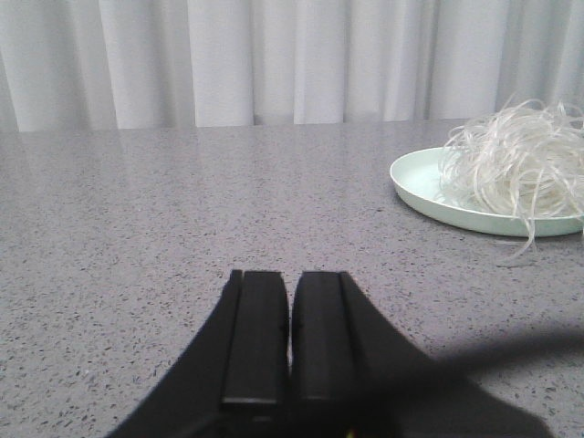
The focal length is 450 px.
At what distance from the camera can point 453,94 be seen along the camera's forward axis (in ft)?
2.356

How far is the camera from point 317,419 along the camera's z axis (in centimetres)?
7.2

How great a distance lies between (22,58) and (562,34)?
0.805 m

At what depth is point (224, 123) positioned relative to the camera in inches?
27.97

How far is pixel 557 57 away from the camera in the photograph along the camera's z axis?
27.44 inches

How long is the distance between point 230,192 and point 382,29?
39.6 cm

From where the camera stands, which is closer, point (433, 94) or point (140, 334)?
point (140, 334)

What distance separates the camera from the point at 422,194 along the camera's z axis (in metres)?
0.409

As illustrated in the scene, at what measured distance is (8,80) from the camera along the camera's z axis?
2.190 feet

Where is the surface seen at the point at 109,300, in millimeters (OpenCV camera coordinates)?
(-112, 62, 276)

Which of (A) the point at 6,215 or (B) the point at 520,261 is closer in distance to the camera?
(B) the point at 520,261

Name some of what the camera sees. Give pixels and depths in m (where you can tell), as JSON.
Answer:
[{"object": "blurred dark cable", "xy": [511, 347]}, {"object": "plate", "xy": [420, 182], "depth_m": 0.439}]

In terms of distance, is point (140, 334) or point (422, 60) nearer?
point (140, 334)

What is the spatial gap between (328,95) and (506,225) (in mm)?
428

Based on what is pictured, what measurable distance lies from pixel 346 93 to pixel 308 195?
1.133 ft

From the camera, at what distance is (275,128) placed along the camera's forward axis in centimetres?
69.2

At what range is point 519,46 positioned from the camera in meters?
0.708

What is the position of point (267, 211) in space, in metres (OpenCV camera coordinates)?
(-0.022, 0.011, 0.393)
